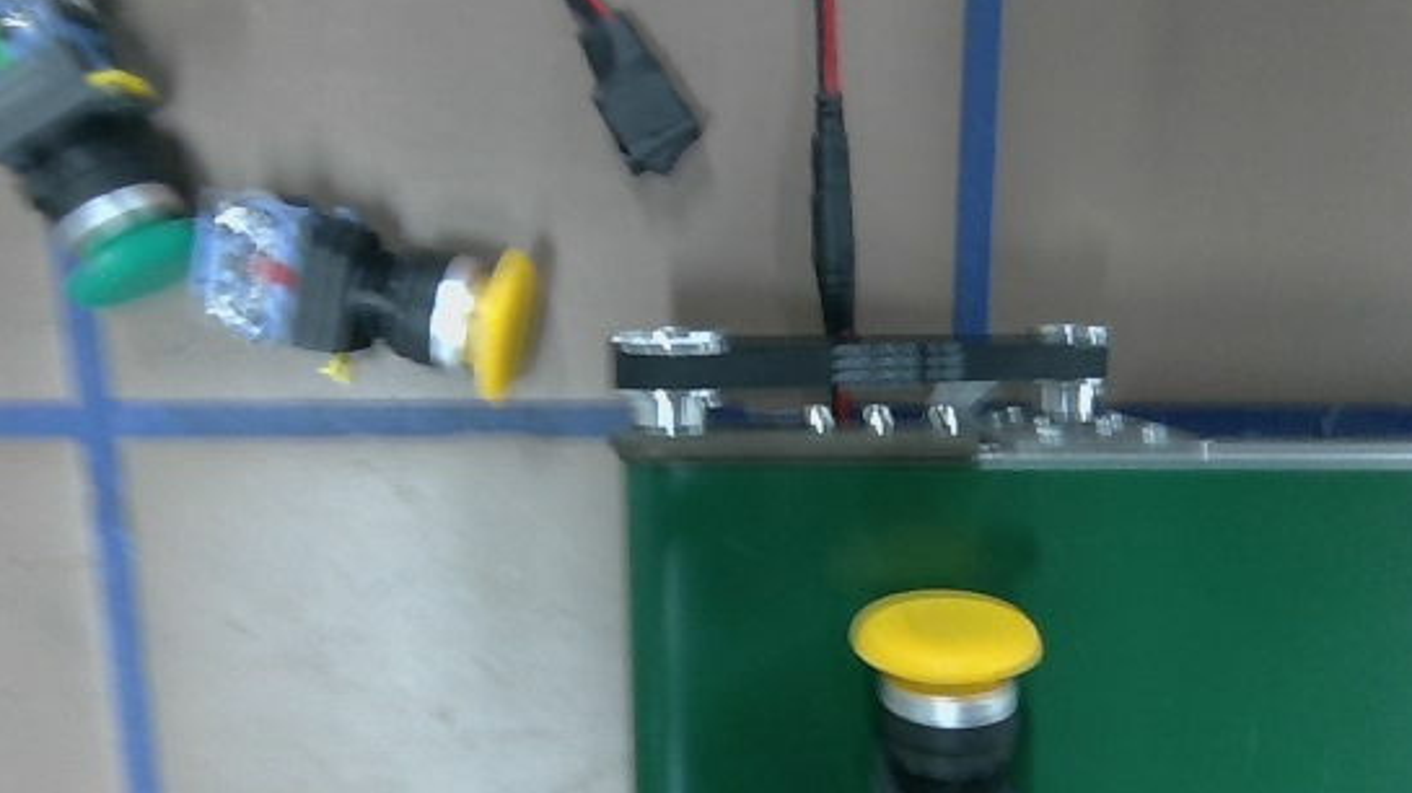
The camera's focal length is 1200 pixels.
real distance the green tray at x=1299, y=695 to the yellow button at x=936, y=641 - 9.6 centimetres
